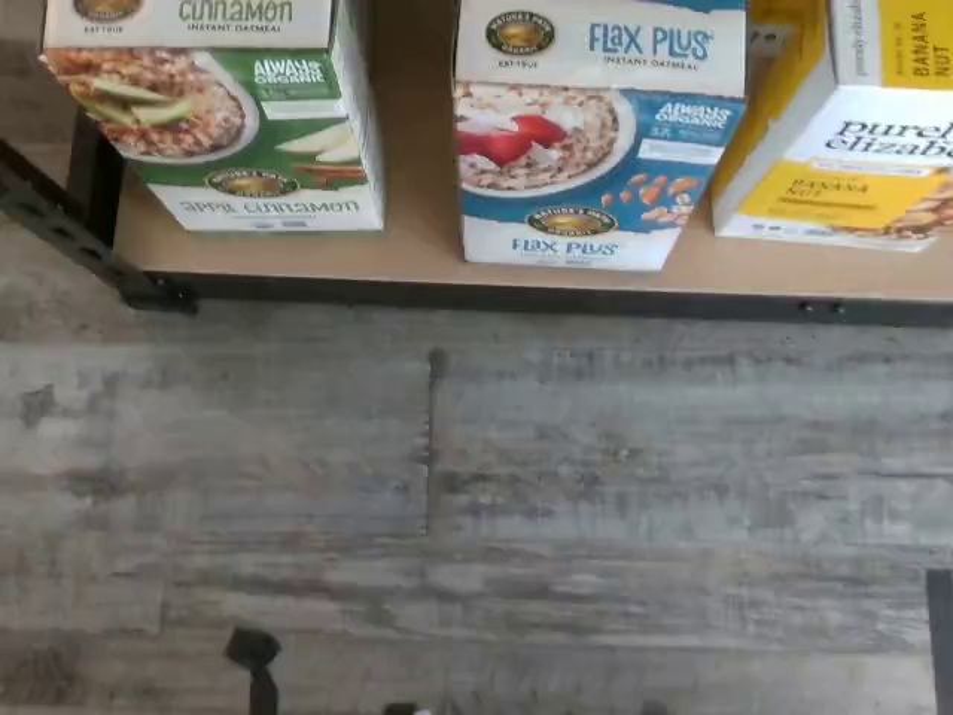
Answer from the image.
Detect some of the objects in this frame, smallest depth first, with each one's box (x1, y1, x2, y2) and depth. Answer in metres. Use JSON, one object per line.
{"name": "blue oatmeal box", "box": [454, 0, 746, 271], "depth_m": 0.413}
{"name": "green oatmeal box", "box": [42, 0, 384, 232], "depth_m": 0.425}
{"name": "yellow white cereal box", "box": [713, 0, 953, 250], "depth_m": 0.428}

